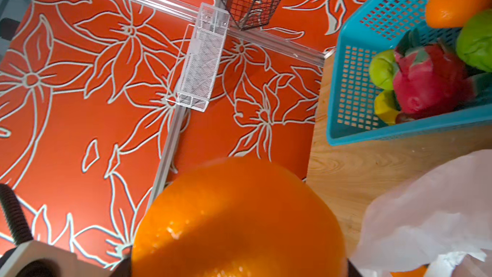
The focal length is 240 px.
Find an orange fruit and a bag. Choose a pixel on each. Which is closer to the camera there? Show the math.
Orange fruit: pixel (239, 262), depth ≈ 6.5 cm
Bag: pixel (491, 218), depth ≈ 16.1 cm
Compare the depths: 6.5 < 16.1
Answer: orange fruit
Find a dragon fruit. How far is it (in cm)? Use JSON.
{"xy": [433, 83], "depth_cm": 31.7}
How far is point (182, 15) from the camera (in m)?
0.807
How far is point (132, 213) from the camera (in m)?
0.676
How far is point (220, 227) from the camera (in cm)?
6.9
